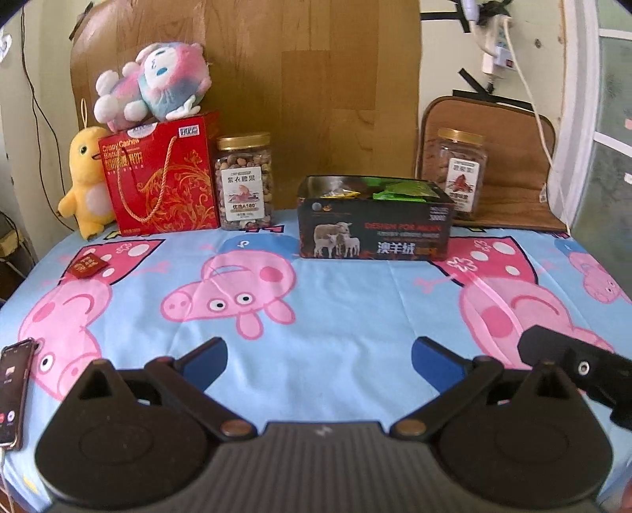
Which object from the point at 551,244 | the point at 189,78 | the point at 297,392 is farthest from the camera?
the point at 551,244

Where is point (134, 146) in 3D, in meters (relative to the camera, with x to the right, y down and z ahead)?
(-0.302, -0.201, 0.370)

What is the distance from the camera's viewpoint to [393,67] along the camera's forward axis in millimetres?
443

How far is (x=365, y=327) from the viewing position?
0.283m

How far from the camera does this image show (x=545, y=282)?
335mm

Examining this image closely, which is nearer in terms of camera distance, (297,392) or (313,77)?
(297,392)

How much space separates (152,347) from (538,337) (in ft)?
1.001

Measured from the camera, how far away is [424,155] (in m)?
0.537

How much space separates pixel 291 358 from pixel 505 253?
1.196 feet

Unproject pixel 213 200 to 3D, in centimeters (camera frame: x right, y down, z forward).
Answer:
(-17.8, -11.6, 44.8)

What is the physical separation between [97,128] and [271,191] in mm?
367

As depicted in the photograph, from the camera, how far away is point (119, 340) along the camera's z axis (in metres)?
0.252

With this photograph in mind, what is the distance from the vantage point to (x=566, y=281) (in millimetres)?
337

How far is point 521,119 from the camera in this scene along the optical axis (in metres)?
0.474

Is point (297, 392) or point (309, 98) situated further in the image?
point (309, 98)

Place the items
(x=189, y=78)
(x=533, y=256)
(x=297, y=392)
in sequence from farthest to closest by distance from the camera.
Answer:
(x=533, y=256), (x=189, y=78), (x=297, y=392)

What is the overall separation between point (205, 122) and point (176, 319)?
290 mm

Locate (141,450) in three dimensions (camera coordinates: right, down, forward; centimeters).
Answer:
(-3.8, 3.7, 4.4)

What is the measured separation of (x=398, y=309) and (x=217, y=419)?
26.4 cm

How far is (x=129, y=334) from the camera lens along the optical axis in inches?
10.23

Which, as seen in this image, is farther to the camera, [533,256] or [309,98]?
[309,98]

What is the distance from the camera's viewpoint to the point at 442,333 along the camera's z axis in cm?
27.3

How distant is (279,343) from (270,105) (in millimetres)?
437
